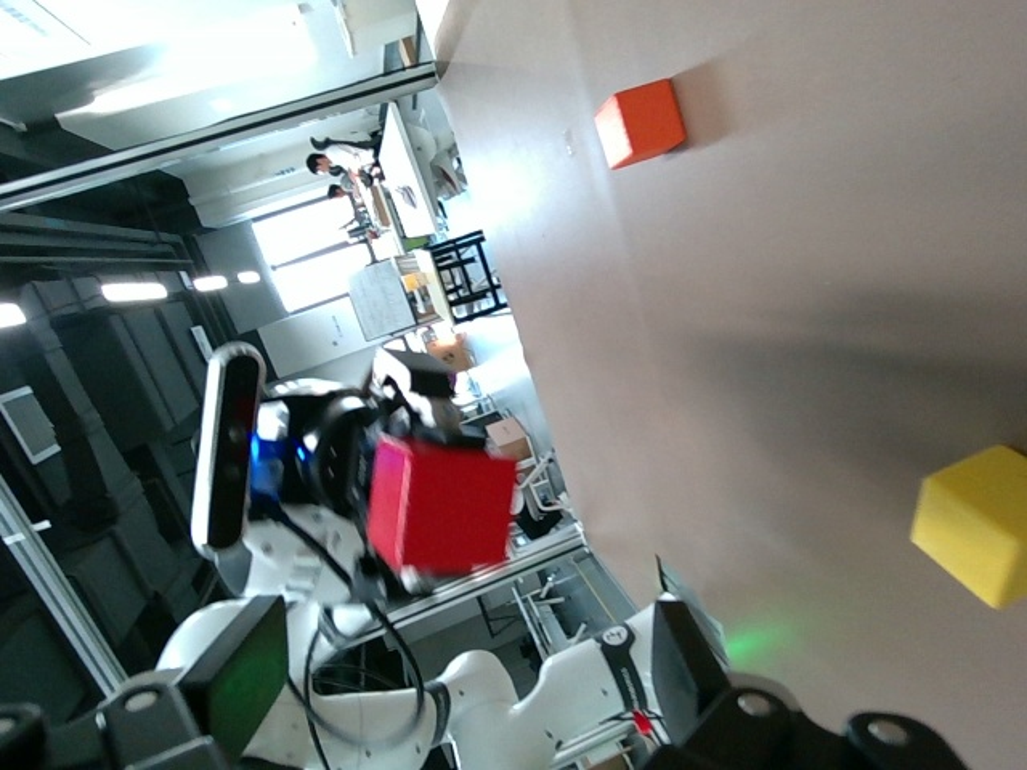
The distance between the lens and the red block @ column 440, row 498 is 0.256 m.
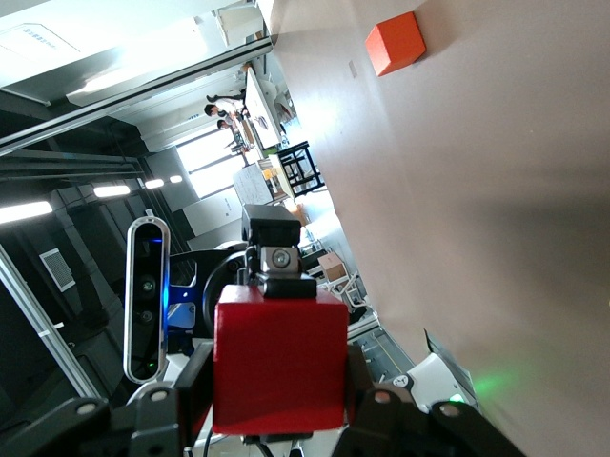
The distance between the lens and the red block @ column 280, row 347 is 0.137 m.
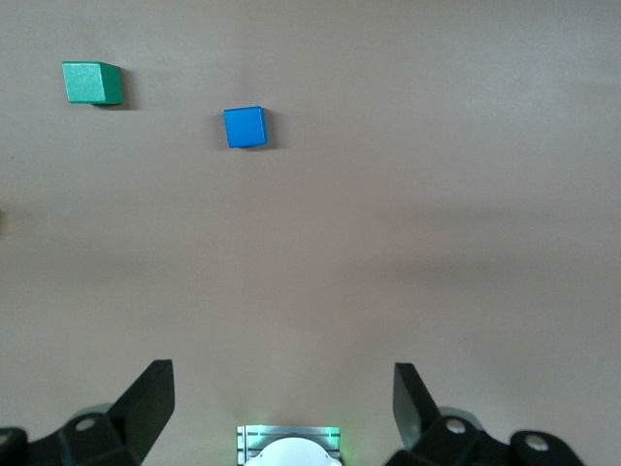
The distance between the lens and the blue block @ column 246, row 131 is 0.488 m.
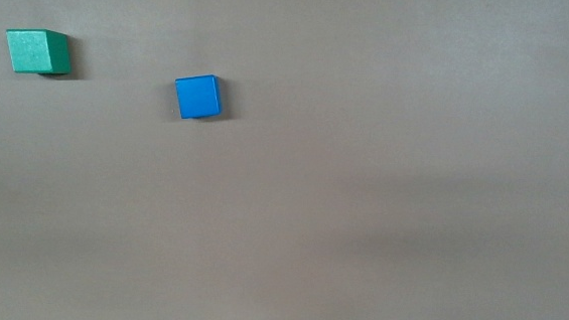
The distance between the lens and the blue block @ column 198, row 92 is 0.479 m.
